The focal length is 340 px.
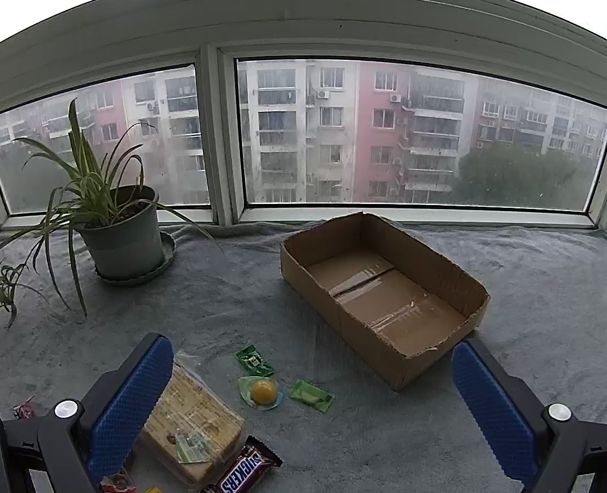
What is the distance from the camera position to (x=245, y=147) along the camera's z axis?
59.2 centimetres

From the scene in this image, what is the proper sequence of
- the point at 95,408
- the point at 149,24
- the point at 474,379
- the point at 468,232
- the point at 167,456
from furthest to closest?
the point at 468,232
the point at 149,24
the point at 167,456
the point at 474,379
the point at 95,408

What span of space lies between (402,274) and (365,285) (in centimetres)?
6.6

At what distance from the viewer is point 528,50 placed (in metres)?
0.398

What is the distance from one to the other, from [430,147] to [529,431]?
60.1cm

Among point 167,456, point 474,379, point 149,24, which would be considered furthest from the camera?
point 149,24

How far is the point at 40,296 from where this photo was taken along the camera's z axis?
453 millimetres

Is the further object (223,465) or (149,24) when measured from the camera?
(149,24)

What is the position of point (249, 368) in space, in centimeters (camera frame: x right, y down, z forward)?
(-6.2, 14.0, 36.7)

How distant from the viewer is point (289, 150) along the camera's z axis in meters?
0.596

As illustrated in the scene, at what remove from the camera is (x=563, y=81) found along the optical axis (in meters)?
0.428

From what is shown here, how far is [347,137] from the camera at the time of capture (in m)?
0.581

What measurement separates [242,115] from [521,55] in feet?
1.634

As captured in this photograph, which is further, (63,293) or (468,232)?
(468,232)

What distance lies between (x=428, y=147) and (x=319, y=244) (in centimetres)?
28.4

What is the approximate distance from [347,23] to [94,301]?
56.7cm

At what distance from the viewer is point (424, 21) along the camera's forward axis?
0.395 meters

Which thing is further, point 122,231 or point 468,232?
point 468,232

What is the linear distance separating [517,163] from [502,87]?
16.7 centimetres

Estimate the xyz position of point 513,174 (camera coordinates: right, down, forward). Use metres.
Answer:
(0.443, -0.152, 0.602)

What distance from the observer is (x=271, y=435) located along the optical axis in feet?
0.985

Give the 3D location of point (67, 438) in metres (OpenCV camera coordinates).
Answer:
(-0.055, 0.045, 0.055)

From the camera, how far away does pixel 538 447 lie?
5.6 centimetres
